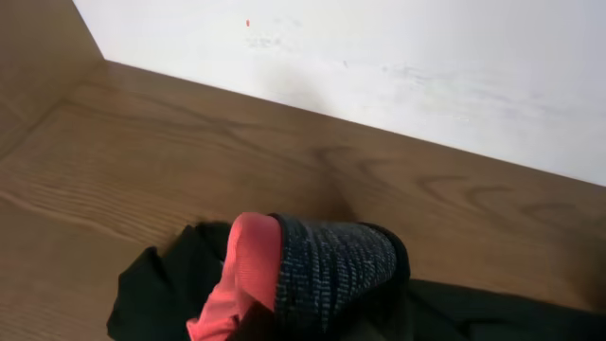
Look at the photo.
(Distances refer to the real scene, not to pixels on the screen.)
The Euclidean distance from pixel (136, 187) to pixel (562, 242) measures 0.741 m.
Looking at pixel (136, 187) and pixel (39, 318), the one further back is pixel (136, 187).
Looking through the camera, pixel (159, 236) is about 0.475 m away.
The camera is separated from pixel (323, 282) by 0.076 m.
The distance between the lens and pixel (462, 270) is 0.488 m.
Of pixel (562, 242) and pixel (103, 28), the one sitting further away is pixel (103, 28).
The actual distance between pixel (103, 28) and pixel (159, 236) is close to 0.451 m.
